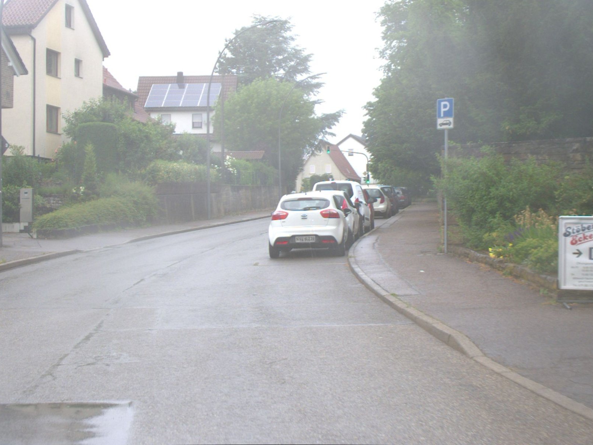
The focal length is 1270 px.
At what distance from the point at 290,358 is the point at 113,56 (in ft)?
195

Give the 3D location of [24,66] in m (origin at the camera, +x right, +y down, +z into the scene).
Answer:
(-11.30, -6.44, 52.48)

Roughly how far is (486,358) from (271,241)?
1740 cm

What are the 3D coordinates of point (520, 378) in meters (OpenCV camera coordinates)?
(1.81, 1.25, 10.32)

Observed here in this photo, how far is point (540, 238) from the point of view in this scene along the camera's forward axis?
20.0 meters

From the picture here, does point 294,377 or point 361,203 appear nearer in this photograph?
point 294,377

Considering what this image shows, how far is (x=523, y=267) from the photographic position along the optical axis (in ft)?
63.1

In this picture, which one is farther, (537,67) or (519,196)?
(537,67)

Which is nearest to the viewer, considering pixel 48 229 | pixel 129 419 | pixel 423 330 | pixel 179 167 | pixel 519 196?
pixel 129 419

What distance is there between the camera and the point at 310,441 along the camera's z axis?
8.00 metres

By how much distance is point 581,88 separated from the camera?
91.2 feet

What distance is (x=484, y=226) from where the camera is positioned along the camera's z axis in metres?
24.1

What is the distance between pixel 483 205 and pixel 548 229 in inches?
142

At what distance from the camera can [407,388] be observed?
9987mm

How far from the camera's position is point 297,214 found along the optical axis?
28.7 m

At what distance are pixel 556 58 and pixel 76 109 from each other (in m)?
41.1

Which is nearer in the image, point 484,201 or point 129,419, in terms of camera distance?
point 129,419

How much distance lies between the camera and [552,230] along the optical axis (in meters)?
20.4

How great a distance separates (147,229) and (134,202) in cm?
436

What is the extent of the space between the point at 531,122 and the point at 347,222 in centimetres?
462

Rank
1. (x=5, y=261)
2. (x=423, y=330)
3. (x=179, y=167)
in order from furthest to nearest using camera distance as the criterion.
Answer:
1. (x=179, y=167)
2. (x=5, y=261)
3. (x=423, y=330)

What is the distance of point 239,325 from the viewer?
47.8 ft

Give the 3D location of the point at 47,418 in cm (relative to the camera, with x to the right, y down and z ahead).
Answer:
(-180, 141, 913)
